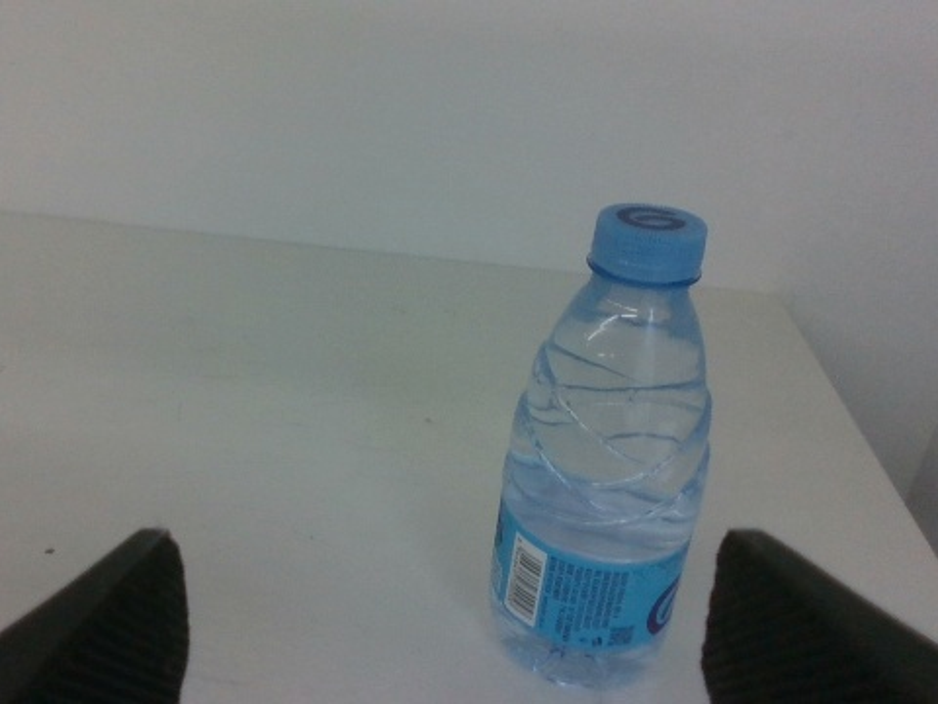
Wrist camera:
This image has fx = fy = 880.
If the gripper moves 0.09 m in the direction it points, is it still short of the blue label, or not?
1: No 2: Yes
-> 2
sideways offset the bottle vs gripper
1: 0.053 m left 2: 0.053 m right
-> 2
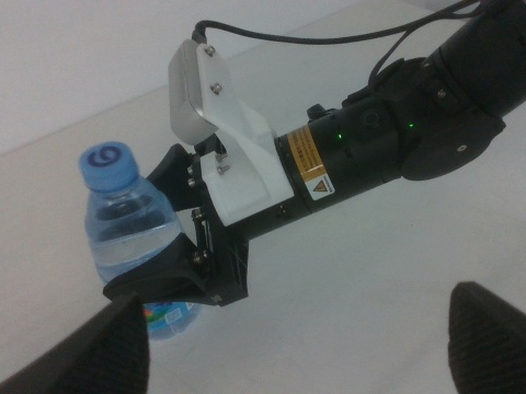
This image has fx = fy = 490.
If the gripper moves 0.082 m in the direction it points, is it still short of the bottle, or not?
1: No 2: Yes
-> 2
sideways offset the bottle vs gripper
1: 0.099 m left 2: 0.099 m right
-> 1
